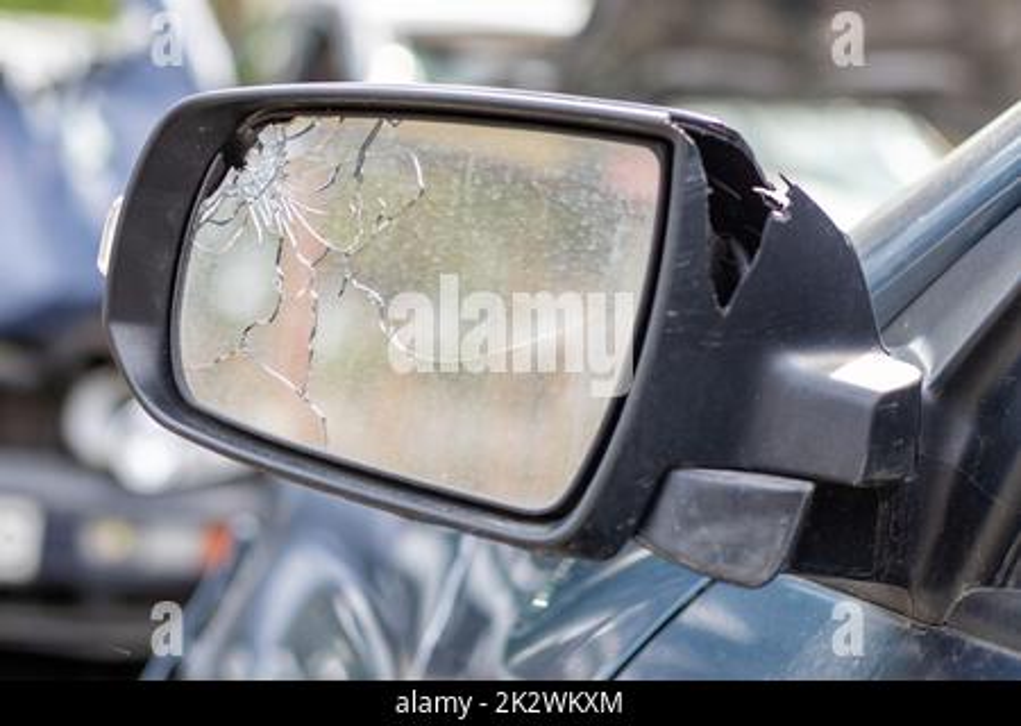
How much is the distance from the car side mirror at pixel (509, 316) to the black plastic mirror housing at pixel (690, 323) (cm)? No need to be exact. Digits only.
11
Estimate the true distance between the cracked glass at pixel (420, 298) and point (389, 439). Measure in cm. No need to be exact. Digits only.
6
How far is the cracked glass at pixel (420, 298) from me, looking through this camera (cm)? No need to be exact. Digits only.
116
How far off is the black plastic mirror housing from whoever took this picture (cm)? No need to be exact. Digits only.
103
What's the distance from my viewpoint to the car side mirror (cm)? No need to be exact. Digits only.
113
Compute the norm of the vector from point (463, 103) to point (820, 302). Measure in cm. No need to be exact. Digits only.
15
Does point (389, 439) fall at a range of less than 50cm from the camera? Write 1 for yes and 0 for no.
0
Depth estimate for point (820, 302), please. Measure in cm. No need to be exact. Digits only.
105
